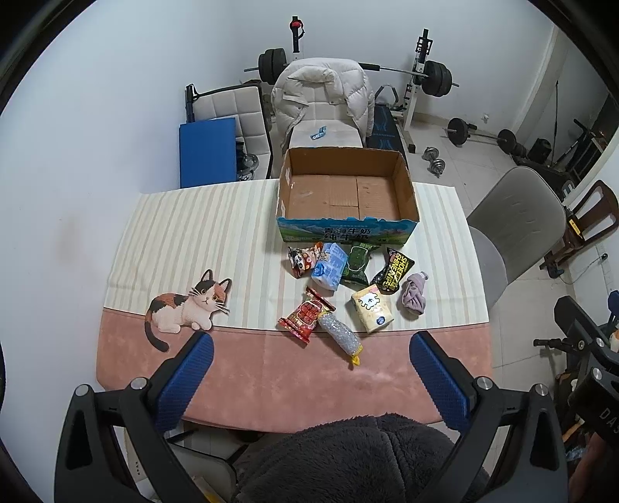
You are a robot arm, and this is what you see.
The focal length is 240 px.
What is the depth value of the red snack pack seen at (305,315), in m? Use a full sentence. The camera is separated from the red snack pack seen at (305,315) by 0.500 metres.
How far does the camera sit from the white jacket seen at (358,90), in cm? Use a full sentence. The white jacket seen at (358,90) lies at roughly 108.2 centimetres from the camera.
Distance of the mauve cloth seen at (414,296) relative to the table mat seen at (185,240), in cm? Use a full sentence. The estimated distance from the mauve cloth seen at (414,296) to the table mat seen at (185,240) is 63.0 centimetres.
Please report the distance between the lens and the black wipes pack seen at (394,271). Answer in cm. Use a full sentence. Seen from the camera, the black wipes pack seen at (394,271) lies at a depth of 54.3 centimetres.
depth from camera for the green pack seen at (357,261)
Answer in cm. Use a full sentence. Seen from the camera, the green pack seen at (357,261) lies at a depth of 54.0 centimetres.
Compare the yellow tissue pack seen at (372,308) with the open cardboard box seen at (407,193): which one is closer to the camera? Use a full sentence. Comparing how far the yellow tissue pack seen at (372,308) and the open cardboard box seen at (407,193) are from the camera, the nearer is the yellow tissue pack.
